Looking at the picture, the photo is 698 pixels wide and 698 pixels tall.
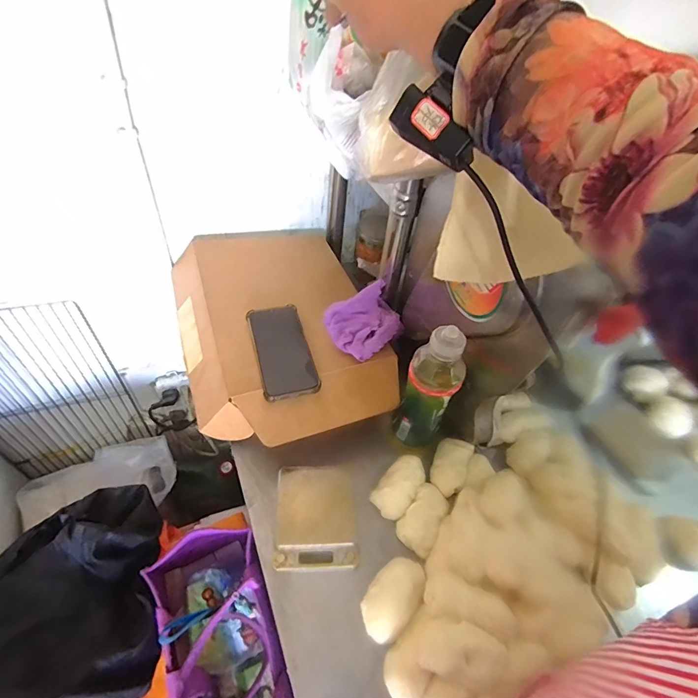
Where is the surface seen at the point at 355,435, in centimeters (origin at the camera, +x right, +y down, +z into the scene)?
(1.1, 15.3, 69.6)

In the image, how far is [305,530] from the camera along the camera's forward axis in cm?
50.6

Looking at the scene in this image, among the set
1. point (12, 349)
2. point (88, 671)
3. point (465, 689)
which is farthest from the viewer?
point (12, 349)

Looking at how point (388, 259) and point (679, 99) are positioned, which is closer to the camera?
point (679, 99)

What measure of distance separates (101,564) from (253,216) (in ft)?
2.123

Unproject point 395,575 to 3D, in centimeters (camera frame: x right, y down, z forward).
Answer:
(5.4, 26.4, 46.0)

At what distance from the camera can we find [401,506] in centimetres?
52.3

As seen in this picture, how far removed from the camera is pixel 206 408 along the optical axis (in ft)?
1.912

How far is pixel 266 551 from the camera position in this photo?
49.8cm

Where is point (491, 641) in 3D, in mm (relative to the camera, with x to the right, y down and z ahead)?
(147, 302, 408)

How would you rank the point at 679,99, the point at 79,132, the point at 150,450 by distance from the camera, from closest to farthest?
the point at 679,99 → the point at 79,132 → the point at 150,450

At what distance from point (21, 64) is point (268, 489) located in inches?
25.52

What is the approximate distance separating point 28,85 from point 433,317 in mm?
631

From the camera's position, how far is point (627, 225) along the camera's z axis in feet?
0.675

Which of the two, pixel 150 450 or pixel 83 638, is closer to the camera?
pixel 83 638

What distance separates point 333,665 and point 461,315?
41.9 centimetres

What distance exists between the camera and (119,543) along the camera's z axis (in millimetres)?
622

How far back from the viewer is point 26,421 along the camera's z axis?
0.894m

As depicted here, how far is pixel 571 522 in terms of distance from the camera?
19.24 inches

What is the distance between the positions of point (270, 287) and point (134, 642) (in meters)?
0.563

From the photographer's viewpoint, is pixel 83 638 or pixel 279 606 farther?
pixel 83 638

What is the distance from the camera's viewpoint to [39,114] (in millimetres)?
558

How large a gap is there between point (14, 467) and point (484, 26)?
4.072 feet
